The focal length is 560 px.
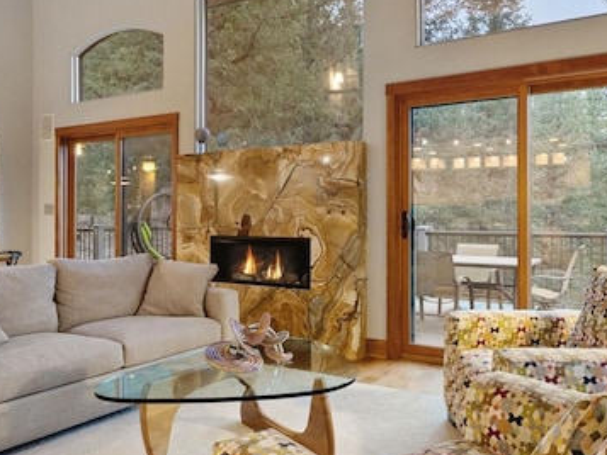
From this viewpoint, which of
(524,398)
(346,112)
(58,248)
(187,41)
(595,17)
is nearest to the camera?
(524,398)

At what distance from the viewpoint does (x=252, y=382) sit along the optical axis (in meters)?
2.40

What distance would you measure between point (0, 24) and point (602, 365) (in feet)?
24.5

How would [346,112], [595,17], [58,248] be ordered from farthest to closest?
[58,248], [346,112], [595,17]

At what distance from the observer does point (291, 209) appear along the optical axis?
5.02 m

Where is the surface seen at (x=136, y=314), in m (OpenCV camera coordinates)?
(-1.17, 0.61, 3.93)

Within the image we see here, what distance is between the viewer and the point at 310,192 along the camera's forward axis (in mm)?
4909

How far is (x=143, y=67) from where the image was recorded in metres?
6.36

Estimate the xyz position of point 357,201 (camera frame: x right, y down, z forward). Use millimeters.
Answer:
(458, -225, 4677)

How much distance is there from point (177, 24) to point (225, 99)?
3.46 ft

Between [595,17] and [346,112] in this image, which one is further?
[346,112]

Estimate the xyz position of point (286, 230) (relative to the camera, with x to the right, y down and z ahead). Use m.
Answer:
(-0.15, 0.02, 5.06)

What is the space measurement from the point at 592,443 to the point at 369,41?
14.3ft

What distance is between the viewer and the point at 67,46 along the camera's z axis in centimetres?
693

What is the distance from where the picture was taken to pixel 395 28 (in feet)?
15.3

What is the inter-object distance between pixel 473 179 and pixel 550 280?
37.8 inches

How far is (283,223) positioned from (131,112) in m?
2.55

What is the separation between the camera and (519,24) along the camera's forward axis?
13.8ft

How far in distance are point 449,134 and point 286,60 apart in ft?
5.99

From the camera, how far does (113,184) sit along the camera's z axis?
6.68 m

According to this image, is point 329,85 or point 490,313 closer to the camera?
point 490,313

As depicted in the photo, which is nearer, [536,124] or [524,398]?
[524,398]

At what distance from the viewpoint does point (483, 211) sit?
14.4 feet
